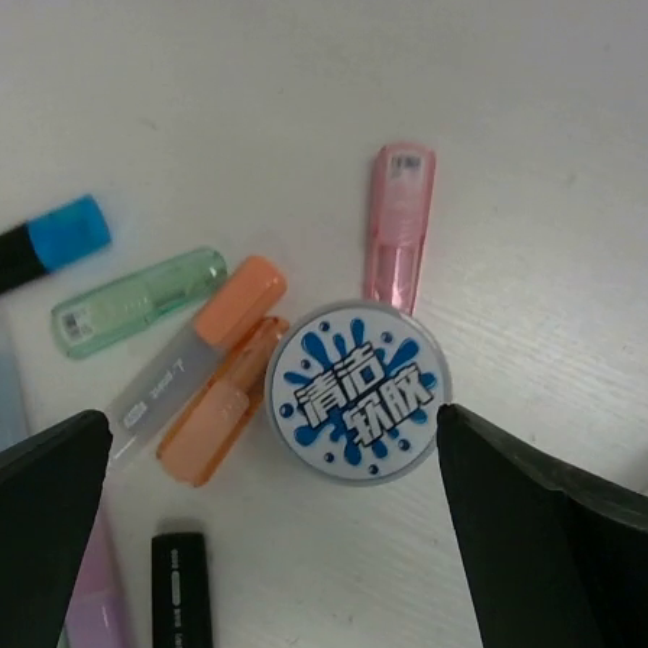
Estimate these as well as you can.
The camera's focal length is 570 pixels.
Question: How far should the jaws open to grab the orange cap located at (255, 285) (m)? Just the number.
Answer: 0.02

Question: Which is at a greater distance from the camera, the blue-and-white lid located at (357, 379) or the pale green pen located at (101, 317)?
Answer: pale green pen

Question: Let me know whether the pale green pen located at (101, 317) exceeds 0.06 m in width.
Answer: No

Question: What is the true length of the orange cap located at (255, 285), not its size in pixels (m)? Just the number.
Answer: 0.05

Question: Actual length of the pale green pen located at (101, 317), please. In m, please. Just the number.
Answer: 0.08

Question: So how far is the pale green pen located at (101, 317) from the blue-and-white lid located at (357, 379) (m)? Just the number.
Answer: 0.13

